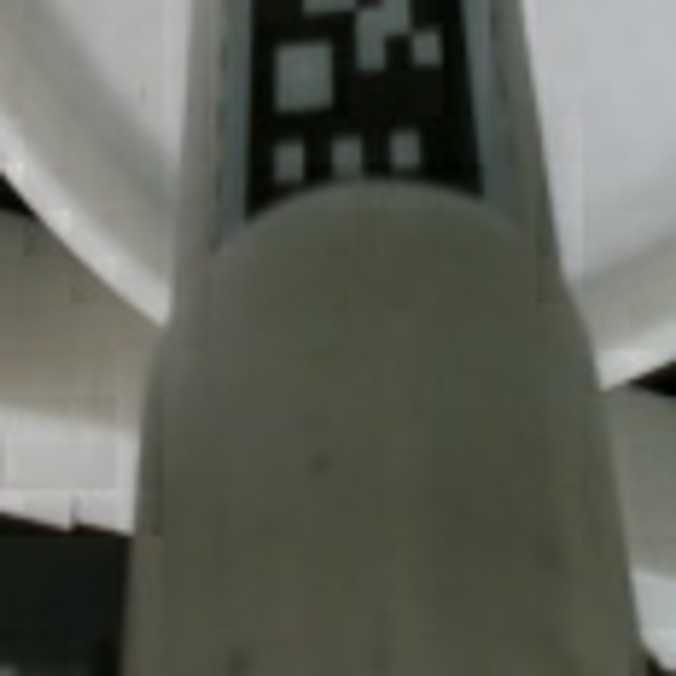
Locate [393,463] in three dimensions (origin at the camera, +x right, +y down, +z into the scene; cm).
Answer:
(0.4, 0.5, 6.6)

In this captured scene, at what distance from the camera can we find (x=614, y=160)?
185 mm

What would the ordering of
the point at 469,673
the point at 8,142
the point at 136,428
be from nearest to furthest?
1. the point at 469,673
2. the point at 8,142
3. the point at 136,428

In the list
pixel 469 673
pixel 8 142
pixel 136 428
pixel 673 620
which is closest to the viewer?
pixel 469 673

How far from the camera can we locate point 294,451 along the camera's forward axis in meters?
0.067

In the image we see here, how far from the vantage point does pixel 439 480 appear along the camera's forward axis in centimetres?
6.6

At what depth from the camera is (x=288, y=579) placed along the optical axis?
64 millimetres

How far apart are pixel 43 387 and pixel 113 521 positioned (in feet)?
0.079

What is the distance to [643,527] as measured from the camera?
0.212 metres

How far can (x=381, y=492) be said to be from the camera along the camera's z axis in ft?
0.214

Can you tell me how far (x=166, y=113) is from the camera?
0.181 meters

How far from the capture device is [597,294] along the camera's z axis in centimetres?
19.9

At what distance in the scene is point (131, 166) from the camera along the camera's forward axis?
185 mm

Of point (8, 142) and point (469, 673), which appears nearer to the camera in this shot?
point (469, 673)

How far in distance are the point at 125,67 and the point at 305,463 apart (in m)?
0.121

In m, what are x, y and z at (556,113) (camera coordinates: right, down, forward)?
(0.043, -0.025, 0.180)

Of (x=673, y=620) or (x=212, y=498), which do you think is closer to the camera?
(x=212, y=498)

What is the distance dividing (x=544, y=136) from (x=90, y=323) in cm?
9.7

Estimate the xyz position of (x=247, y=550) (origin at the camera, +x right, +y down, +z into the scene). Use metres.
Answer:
(-0.006, 0.008, 0.066)

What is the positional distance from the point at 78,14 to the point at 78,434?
50 millimetres
